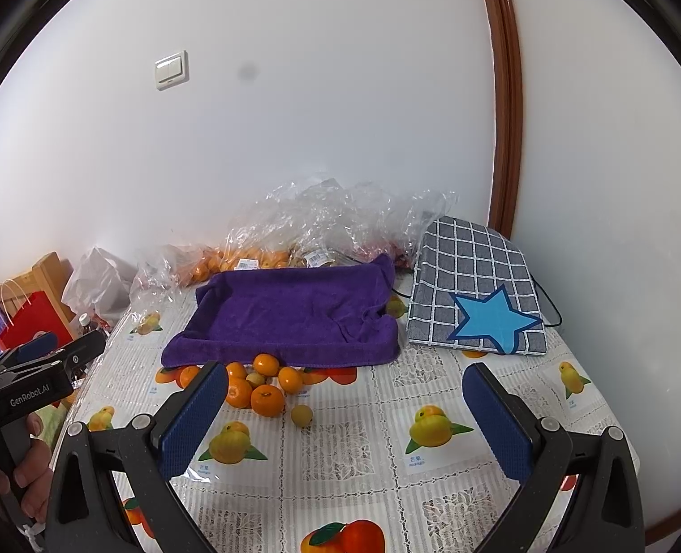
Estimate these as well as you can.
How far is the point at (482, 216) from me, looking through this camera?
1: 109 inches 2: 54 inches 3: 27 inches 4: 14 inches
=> 3
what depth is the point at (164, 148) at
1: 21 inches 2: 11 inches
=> 1
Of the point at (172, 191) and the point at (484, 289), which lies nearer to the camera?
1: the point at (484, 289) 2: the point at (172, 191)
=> 1
